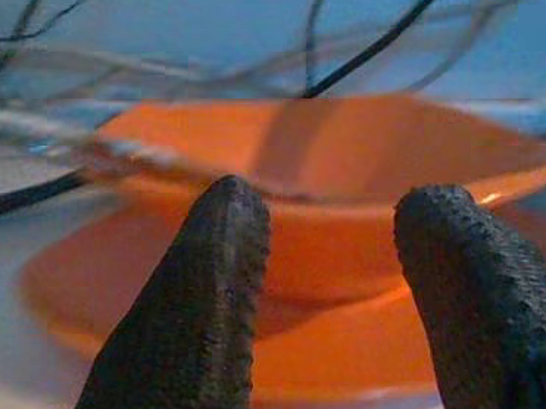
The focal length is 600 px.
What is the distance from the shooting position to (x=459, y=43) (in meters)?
0.424

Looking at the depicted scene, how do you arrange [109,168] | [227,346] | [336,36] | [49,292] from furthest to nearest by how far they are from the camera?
[336,36] > [49,292] > [109,168] > [227,346]

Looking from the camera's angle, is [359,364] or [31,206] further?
[31,206]

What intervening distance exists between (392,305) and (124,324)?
0.167m

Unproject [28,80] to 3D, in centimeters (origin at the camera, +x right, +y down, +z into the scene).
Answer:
(-19.9, -10.1, 48.3)

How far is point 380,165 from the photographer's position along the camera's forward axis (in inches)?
11.99

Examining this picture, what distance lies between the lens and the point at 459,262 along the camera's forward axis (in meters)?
0.078

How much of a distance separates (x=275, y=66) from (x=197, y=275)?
386mm

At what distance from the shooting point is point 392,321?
0.215 meters

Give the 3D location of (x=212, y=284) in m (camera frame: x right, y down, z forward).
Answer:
(-0.007, 0.010, 0.073)

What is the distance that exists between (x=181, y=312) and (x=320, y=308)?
156mm

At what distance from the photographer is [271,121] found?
1.068ft

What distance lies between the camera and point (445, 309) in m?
0.083

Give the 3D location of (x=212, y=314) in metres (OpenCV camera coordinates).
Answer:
(-0.007, 0.013, 0.069)

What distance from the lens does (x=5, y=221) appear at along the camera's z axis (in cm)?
33.2

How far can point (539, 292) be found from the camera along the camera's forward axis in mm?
67

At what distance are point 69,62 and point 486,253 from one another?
45.7cm

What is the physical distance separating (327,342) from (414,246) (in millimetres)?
111

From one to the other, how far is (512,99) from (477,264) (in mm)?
401

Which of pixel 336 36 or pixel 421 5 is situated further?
pixel 336 36

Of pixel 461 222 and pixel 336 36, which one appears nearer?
pixel 461 222

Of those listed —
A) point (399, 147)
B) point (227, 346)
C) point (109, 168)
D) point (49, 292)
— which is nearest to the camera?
point (227, 346)

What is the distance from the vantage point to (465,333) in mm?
74
